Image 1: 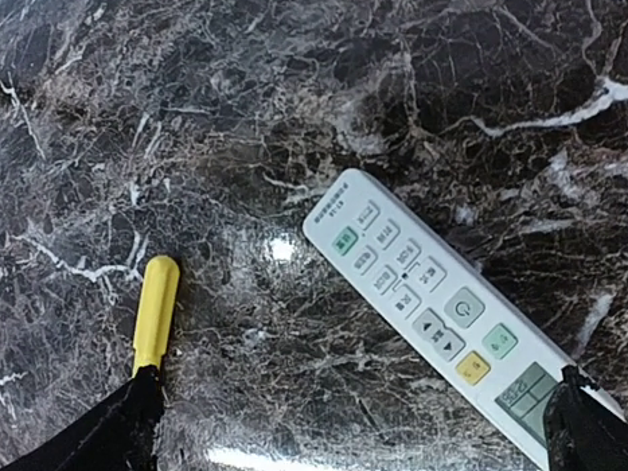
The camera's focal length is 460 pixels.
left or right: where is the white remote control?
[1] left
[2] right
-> 2
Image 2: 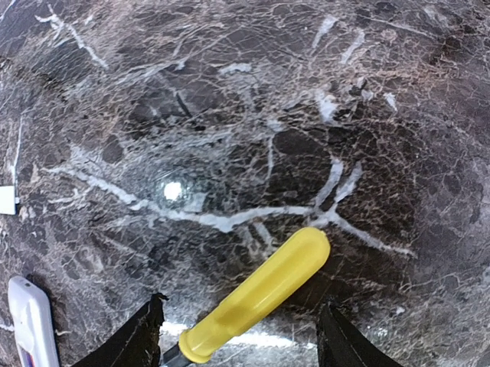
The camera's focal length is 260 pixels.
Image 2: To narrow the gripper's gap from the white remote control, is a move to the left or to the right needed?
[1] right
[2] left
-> 2
